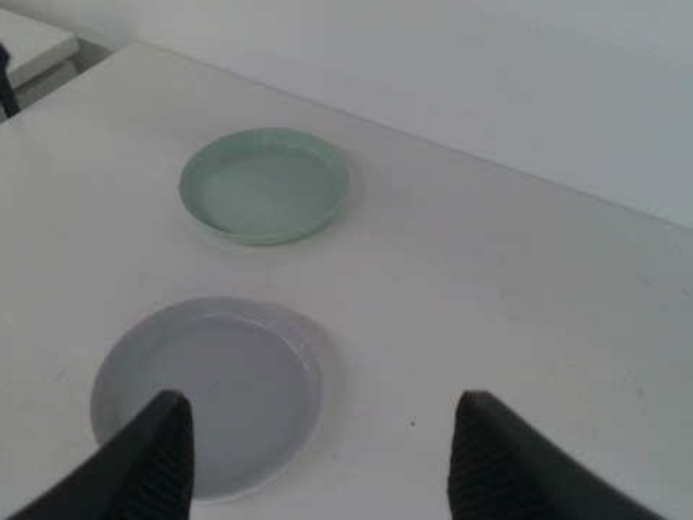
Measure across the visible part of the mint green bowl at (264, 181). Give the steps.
Real size ≈ 17.9 cm
Edges: (179, 187), (347, 187)
Size in the image = 347 − 179 = 168 px
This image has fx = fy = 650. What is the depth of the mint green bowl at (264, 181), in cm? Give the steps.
Depth = focal length × real size / size in the image = 650 × 17.9 / 168 = 69.3 cm
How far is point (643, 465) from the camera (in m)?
0.471
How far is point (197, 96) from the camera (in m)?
0.845
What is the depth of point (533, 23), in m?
0.597
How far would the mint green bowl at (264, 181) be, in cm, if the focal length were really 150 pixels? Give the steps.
Depth = focal length × real size / size in the image = 150 × 17.9 / 168 = 16.0 cm
